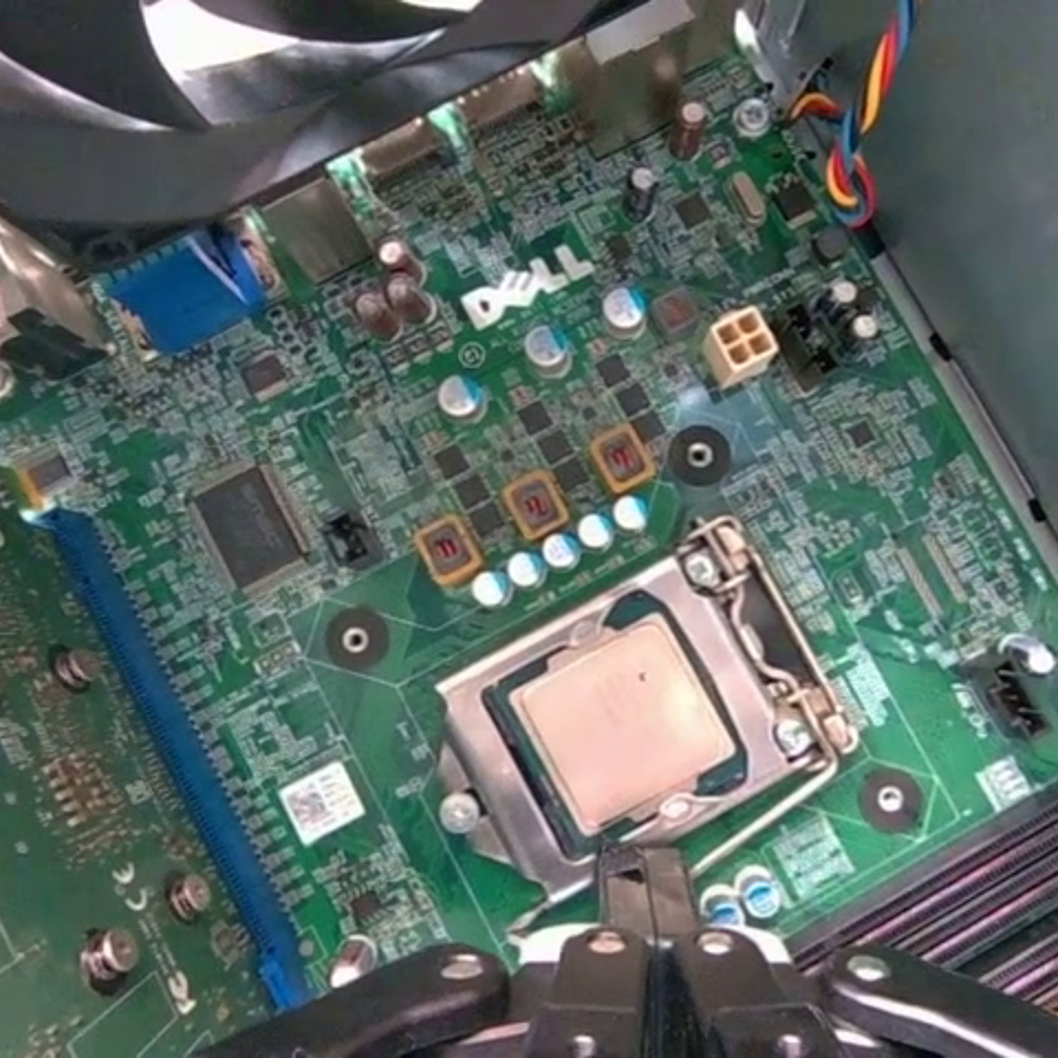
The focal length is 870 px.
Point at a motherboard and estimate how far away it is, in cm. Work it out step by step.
Position in the image: (583, 527)
Edges: (410, 163), (534, 927)
Size in the image = √((534 − 410)² + (927 − 163)²) = 774 px
Real size ≈ 15.0 cm
Depth = focal length × real size / size in the image = 870 × 15.0 / 774 = 16.9 cm
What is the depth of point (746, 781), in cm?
16.1
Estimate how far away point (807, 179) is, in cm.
17.8
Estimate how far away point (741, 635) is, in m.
0.165
